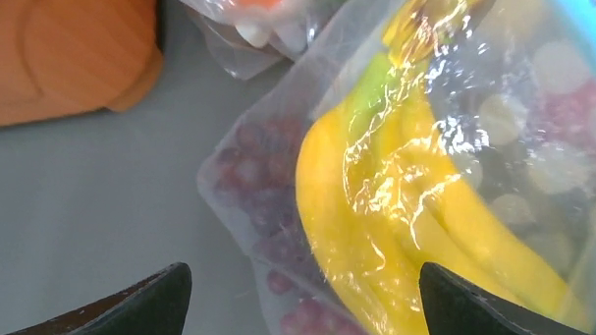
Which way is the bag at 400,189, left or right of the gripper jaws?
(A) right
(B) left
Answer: A
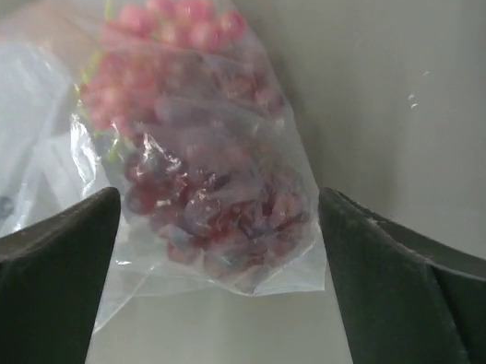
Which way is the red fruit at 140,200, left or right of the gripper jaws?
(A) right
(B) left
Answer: B
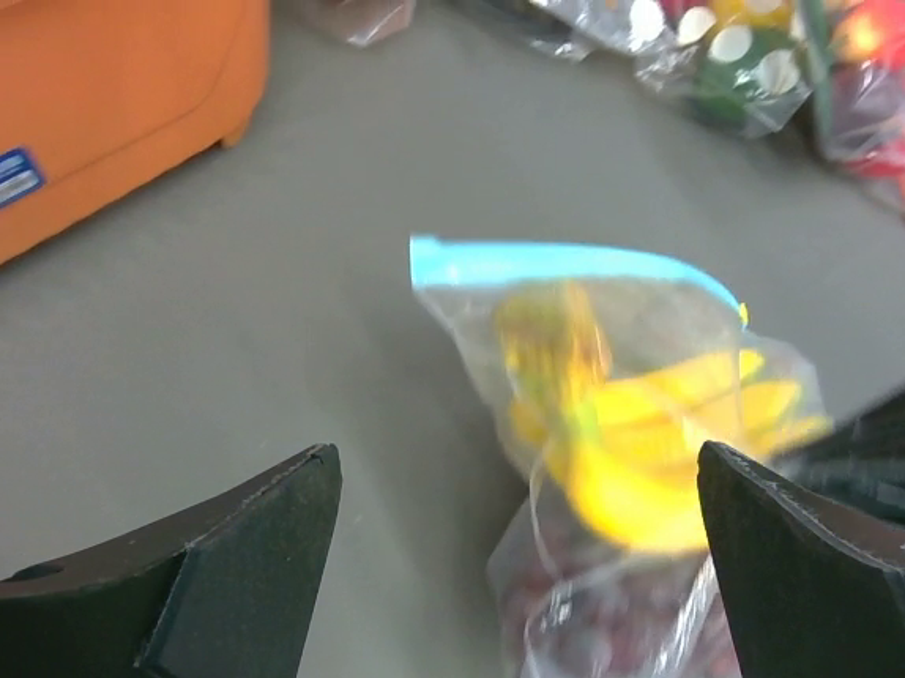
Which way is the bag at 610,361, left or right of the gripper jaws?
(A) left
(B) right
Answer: B
